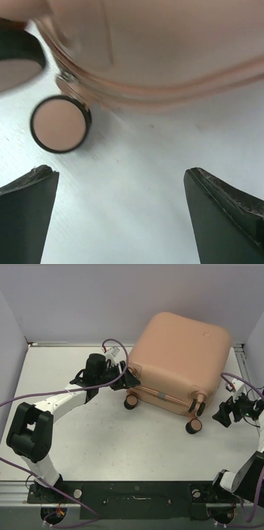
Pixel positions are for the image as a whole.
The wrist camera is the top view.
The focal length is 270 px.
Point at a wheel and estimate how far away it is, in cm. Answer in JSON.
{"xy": [59, 122], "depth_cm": 24.0}
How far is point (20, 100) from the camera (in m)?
0.296
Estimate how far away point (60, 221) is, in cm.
28.6
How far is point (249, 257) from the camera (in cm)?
7.5
